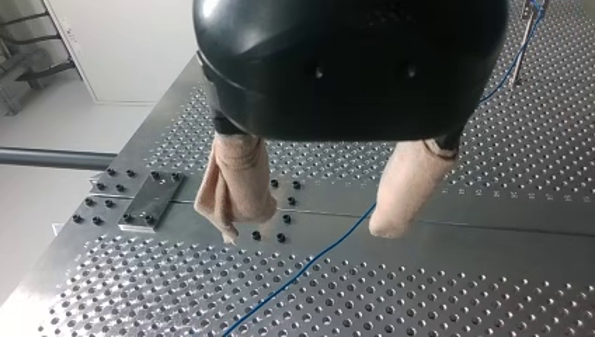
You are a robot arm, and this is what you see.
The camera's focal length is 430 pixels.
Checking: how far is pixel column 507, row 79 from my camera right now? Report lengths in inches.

27.8

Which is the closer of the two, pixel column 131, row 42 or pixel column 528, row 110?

pixel column 528, row 110

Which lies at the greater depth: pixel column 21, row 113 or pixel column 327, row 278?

pixel column 21, row 113

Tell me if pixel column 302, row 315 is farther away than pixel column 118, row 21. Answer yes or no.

No.

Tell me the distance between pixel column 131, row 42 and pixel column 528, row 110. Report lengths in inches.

66.0

